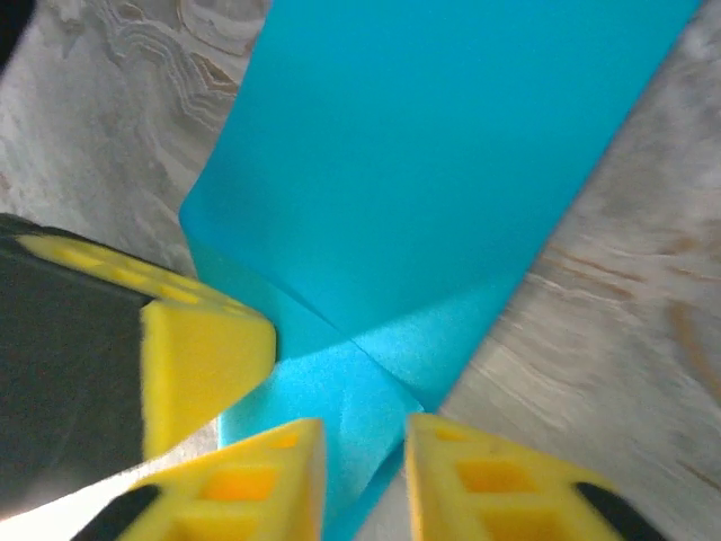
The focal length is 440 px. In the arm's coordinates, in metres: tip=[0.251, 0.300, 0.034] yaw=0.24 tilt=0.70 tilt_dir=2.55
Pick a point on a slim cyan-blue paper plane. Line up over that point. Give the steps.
Slim cyan-blue paper plane: pixel (409, 143)
Where the gripper would land: (397, 419)
Offset right in the picture ≈ 0.007 m
Offset up in the picture ≈ 0.065 m
Picture right, in the arm's axes = (cos(yaw), sin(yaw)) = (cos(0.24), sin(0.24)) = (0.971, 0.238)
Picture up, in the arm's axes = (-sin(yaw), cos(yaw)) = (-0.238, 0.971)
Move = offset right * picture right + offset up * picture up = 0.007 * (0.971, 0.238) + 0.065 * (-0.238, 0.971) = (-0.009, 0.065) m
New position = tip + move = (0.251, 0.300) + (-0.009, 0.065) = (0.242, 0.365) m
Length of the move = sqrt((-0.009)^2 + 0.065^2) = 0.066 m
Already lined up (within 0.02 m)? 0.066 >= 0.02, so no
